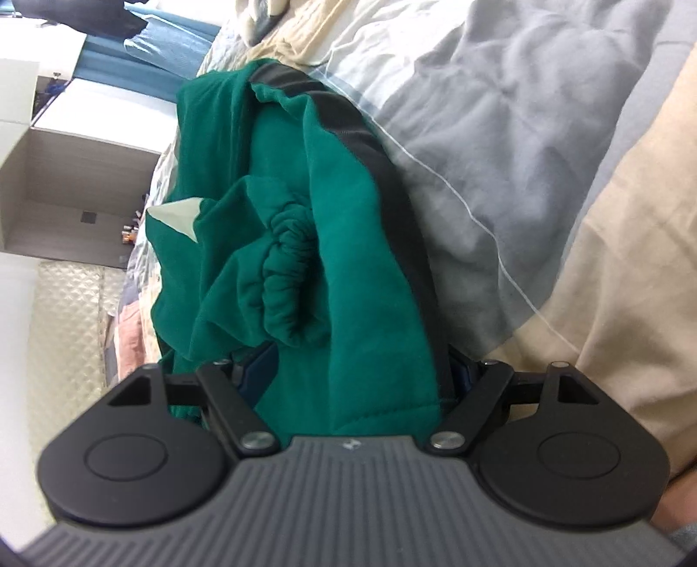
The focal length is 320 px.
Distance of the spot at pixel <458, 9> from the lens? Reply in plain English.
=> Close to 0.155 m.
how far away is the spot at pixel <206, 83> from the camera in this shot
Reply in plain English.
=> Depth: 0.345 m.
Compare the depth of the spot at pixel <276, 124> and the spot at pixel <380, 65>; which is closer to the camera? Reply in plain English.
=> The spot at pixel <380, 65> sits closer.
